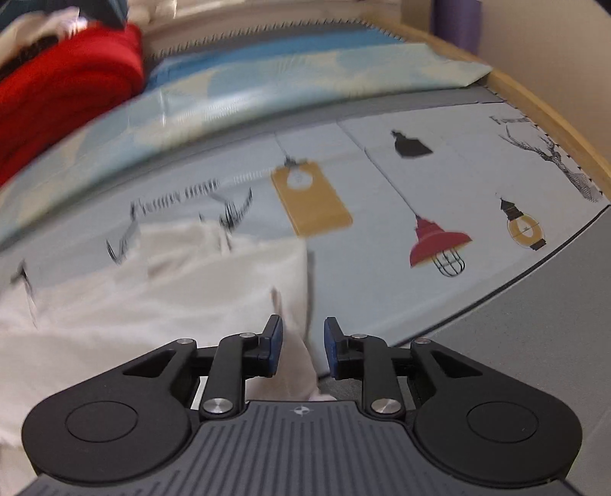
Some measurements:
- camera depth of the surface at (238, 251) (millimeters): 243
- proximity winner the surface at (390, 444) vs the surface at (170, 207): surface at (390, 444)
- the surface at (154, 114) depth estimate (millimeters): 438
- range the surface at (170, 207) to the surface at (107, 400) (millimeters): 294
